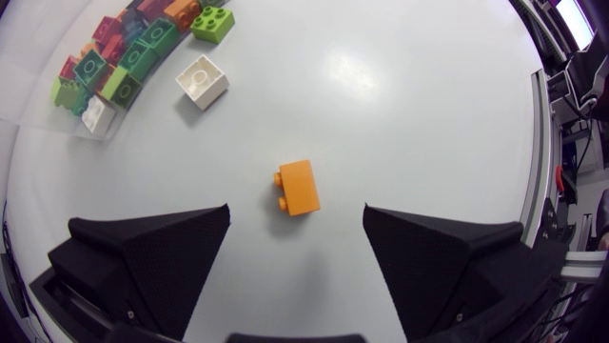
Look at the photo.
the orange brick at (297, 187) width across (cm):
2.0
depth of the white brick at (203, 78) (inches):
6.0
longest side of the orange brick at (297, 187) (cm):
3.2
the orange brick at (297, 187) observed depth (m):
0.129
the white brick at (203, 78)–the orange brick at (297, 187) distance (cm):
11.1
